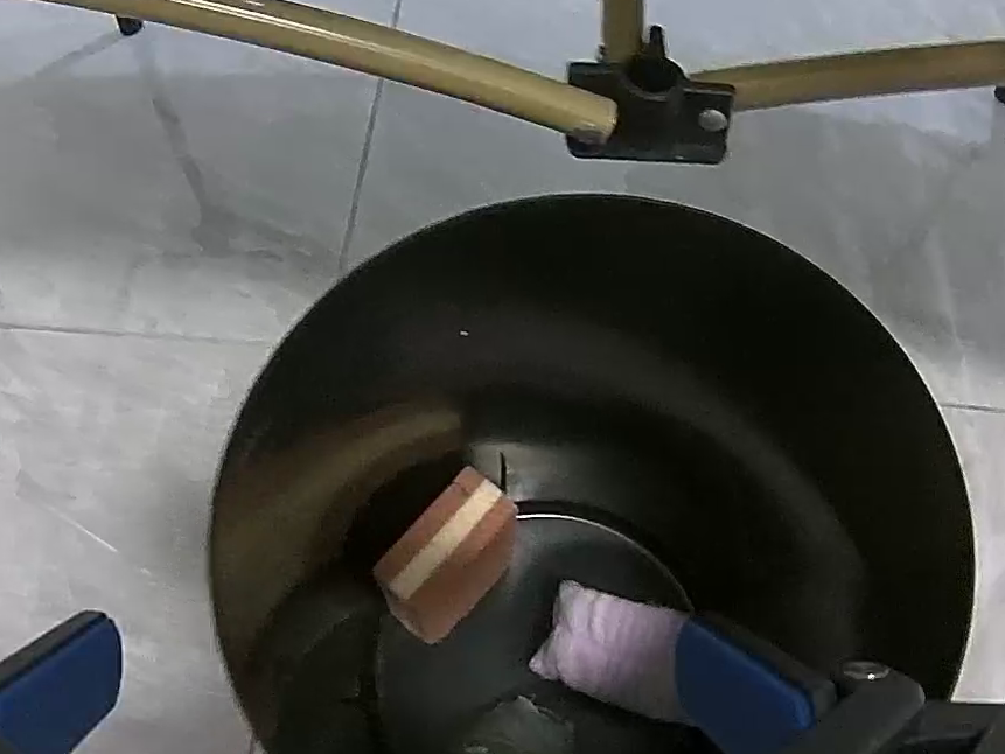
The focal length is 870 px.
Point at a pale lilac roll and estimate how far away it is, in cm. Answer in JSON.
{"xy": [609, 637], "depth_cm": 41.9}
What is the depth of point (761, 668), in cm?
10.6
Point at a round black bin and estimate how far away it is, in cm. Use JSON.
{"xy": [850, 375], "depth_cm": 25.5}
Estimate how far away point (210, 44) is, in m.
0.710
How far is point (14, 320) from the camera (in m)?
0.600
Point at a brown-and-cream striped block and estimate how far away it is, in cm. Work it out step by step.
Pixel: (446, 554)
Edge pixels: (395, 617), (507, 496)
Size in the image = √((507 − 395)² + (617 − 496)²) = 165 px
Physical size ≈ 7.7 cm
Depth = focal length × physical size ÷ size in the image = 870 × 7.7 ÷ 165 = 40.6 cm
